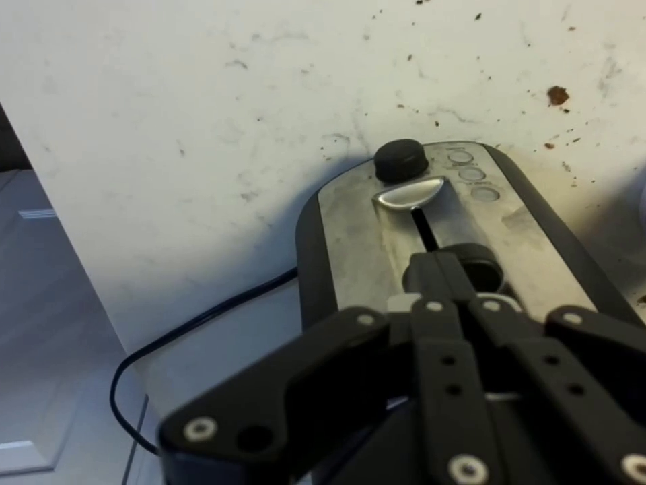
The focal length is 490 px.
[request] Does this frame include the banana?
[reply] No
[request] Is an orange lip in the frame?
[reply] No
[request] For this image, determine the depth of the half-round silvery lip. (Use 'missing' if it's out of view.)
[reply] 25.6 cm
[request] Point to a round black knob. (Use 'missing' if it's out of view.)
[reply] column 488, row 267
